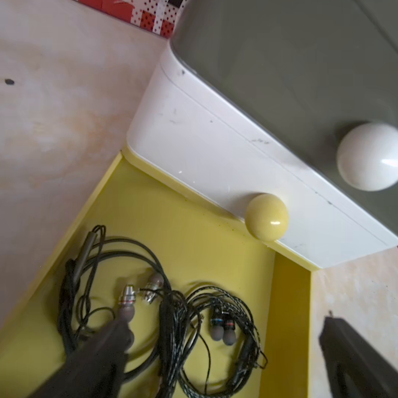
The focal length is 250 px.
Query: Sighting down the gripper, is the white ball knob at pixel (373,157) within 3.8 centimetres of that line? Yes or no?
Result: no
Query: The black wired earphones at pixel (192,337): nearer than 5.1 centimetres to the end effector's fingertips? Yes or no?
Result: no
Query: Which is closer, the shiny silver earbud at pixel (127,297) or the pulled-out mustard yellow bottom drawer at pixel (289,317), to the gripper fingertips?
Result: the shiny silver earbud
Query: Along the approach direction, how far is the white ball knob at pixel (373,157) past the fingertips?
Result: 4.0 centimetres
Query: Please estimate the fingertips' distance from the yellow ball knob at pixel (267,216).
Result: 7.4 centimetres
